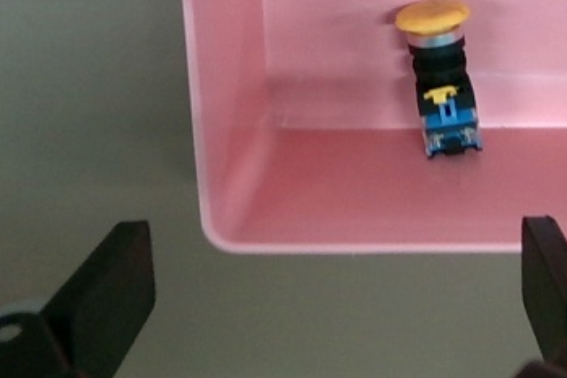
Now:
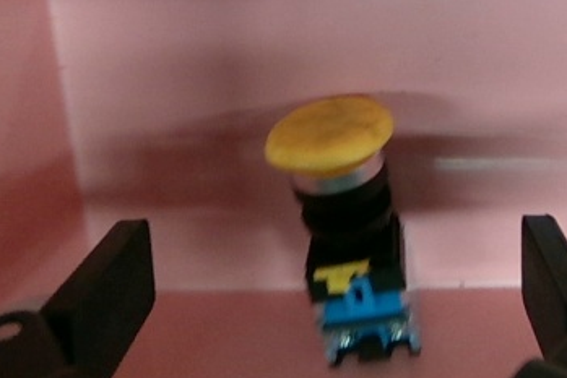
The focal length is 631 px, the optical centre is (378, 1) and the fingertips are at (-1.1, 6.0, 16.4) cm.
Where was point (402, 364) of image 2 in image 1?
[471, 158]
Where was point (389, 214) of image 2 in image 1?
[465, 66]
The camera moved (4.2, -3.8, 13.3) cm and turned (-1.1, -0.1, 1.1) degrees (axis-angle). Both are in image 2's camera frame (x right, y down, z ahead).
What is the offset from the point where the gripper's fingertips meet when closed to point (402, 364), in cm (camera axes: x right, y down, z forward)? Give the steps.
Match in image 1: (471, 158)
Lens distortion: small
Corrected for the turn = (471, 158) rotated by (1.1, 0.1, -1.1) degrees = (475, 143)
Disparity in y = 143 - 364 = -221 px
Pixels from centre = 143 - 1 = 142 px
Depth = (focal length × move down - pixels from centre × move ahead) / disparity = (631 × (-3.8) - 142 × 13.3) / (-221) = (-2397.8 - 1888.6) / (-221) = -4286.4 / (-221) = 19.4 cm
Right of the camera = (x - centre x) × depth / focal length = (402 - 378) × 19.4 / 631 = 0.7 cm
Down from the camera = (y - centre y) × depth / focal length = (364 - 1) × 19.4 / 631 = 11.2 cm
Offset = (right, down, depth) - fingertips = (0.7, 11.2, 19.4) - (-1.1, 6.0, 16.4) = (1.8, 5.2, 3.0) cm
Between the fingers? no
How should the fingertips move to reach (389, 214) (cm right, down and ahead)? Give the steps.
Match in image 1: (465, 66)
Lens distortion: small
Corrected for the turn = (465, 66) rotated by (1.1, 0.1, -1.1) degrees = (467, 52)
Disparity in y = 52 - 214 = -162 px
Pixels from centre = 52 - 1 = 51 px
Depth = (focal length × move down - pixels from centre × move ahead) / disparity = (631 × (-3.8) - 51 × 13.3) / (-162) = (-2397.8 - 678.3) / (-162) = -3076.1 / (-162) = 19.0 cm
Right of the camera = (x - centre x) × depth / focal length = (389 - 378) × 19.0 / 631 = 0.3 cm
Down from the camera = (y - centre y) × depth / focal length = (214 - 1) × 19.0 / 631 = 6.4 cm
Offset = (right, down, depth) - fingertips = (0.3, 6.4, 19.0) - (-1.1, 6.0, 16.4) = (1.4, 0.4, 2.6) cm
Between the fingers? no
